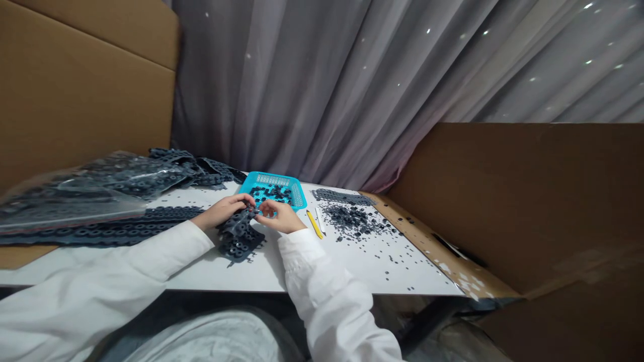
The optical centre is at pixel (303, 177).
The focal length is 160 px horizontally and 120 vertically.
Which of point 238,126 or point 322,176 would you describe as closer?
point 238,126

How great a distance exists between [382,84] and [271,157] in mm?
597

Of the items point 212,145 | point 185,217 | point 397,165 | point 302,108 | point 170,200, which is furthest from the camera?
point 397,165

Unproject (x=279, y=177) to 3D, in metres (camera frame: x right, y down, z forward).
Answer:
(-0.104, -0.001, 0.691)

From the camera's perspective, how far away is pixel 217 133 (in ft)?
2.123

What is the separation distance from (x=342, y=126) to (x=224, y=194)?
59.2 centimetres

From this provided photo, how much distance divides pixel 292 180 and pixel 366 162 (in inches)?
15.94

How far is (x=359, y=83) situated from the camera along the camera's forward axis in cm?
59.2

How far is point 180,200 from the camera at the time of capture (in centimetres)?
44.1

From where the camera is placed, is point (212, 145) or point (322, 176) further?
point (322, 176)

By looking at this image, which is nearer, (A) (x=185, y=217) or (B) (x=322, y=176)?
(A) (x=185, y=217)

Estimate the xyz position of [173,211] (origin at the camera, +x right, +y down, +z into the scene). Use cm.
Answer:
(-30.6, 10.5, 37.3)

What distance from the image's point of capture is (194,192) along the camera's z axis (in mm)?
501

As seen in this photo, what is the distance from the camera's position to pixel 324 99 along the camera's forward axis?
0.588 meters

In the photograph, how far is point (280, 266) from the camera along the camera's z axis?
317mm

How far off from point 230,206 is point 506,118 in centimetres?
116.1

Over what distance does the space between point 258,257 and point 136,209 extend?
0.289 m

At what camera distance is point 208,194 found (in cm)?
51.3

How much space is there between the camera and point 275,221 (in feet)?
1.057

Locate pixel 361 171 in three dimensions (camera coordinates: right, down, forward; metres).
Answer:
(0.311, -0.046, 0.834)

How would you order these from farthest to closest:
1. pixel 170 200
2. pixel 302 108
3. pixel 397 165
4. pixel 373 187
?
pixel 373 187 > pixel 397 165 > pixel 302 108 > pixel 170 200

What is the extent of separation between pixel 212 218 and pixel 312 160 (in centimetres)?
53.9

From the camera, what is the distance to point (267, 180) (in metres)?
0.677
